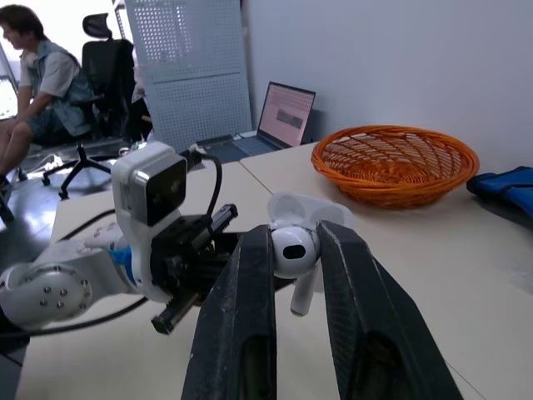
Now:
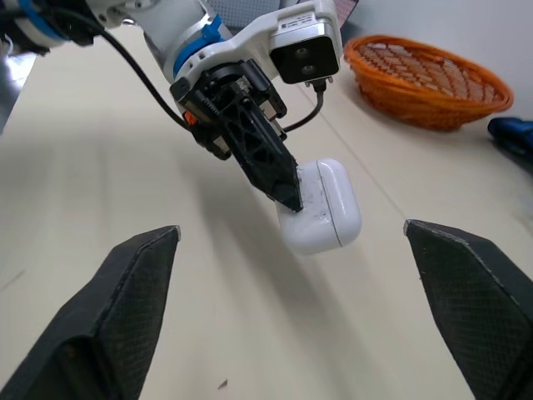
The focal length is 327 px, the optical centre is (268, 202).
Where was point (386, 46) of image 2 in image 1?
[349, 137]
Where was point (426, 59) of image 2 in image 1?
[389, 137]
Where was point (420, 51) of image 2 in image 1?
[382, 131]
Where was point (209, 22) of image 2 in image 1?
moved
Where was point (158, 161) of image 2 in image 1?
[168, 341]
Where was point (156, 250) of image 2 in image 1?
on the gripper
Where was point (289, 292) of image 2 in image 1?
out of view
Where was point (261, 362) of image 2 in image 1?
out of view
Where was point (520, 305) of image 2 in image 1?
on the gripper
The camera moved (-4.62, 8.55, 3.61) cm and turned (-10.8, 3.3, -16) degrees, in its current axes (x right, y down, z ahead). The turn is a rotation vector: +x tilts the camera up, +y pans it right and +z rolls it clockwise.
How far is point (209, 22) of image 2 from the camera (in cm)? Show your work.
In image 1: it moved, so can't triangulate
Depth by eye ≈ 21.7 cm
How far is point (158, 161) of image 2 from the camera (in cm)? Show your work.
In image 1: (168, 341)
Lens distortion: small
Corrected for the turn = (168, 341) rotated by (10.8, -3.3, 16) degrees = (128, 242)
Shift in y = 242 - 161 = 81 px
Pixels from centre = 242 - 202 = 40 px
Depth = (focal length × move down - pixels from centre × move ahead) / shift = (327 × 8.55 - 40 × 3.61) / 81 = (2795.85 - 144.4) / 81 = 2651.45 / 81 = 32.7 cm
